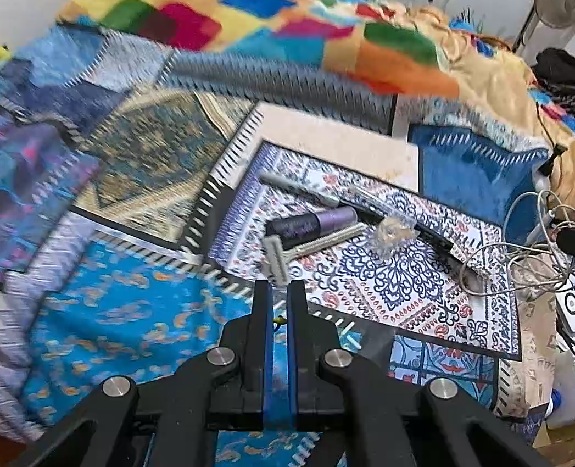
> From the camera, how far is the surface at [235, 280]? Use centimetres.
About 27.5 cm
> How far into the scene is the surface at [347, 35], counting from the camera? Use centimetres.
About 47.7 cm
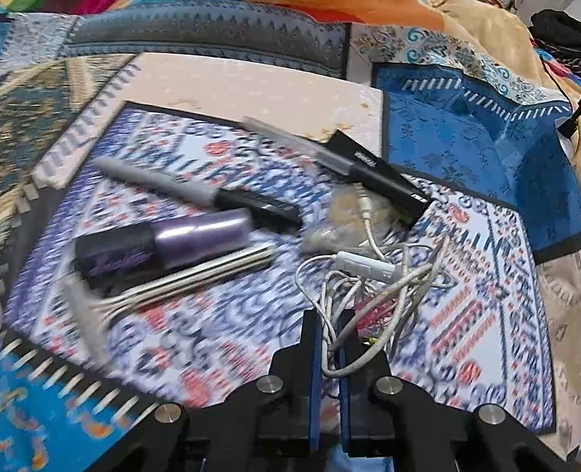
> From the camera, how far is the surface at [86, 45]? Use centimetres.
About 33.1 cm
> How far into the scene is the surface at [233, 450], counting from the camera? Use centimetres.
About 5.8 cm
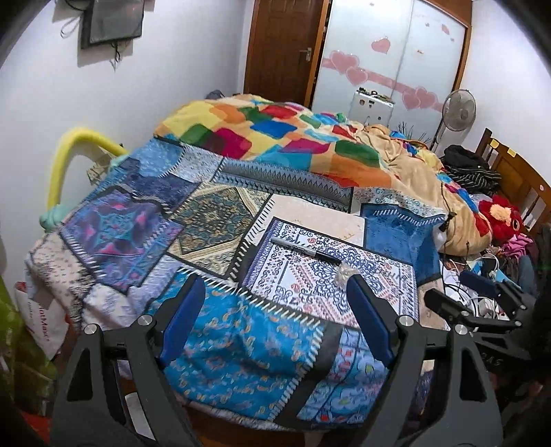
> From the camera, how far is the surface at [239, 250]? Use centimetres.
About 36.0 cm
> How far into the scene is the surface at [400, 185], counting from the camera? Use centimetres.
About 53.4 cm
